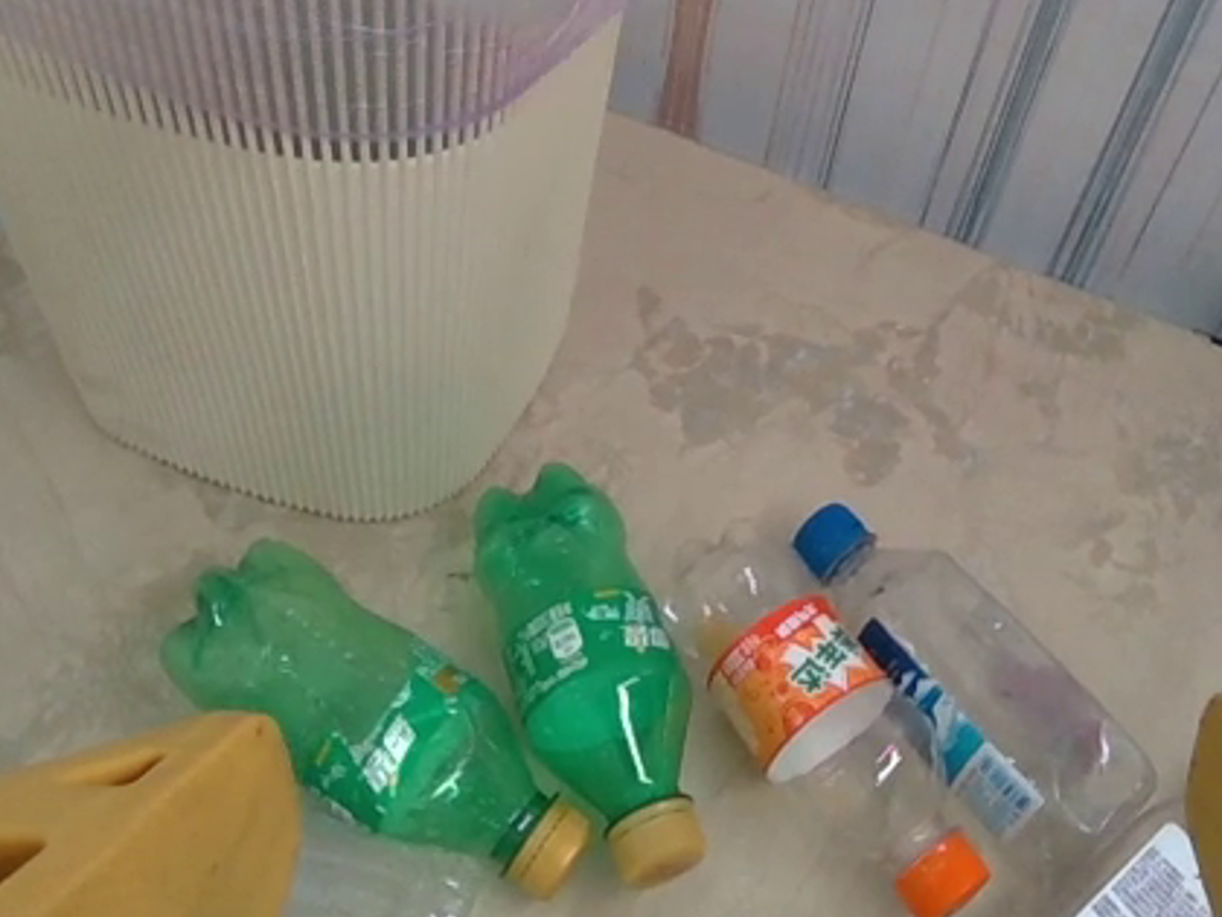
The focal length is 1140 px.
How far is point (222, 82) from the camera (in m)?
0.33
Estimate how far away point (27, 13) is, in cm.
33.3
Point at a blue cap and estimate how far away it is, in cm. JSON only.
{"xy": [833, 534], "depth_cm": 47.9}
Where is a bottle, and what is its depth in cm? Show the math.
Position in the image: (394, 735)
Edge pixels: (196, 588), (571, 864)
Size in pixels = √((571 - 196)² + (864 - 588)²) = 466 px
Physical size ≈ 16.2 cm
Depth = focal length · physical size / size in pixels = 1140 · 16.2 / 466 = 39.6 cm
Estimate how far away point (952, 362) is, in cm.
63.4
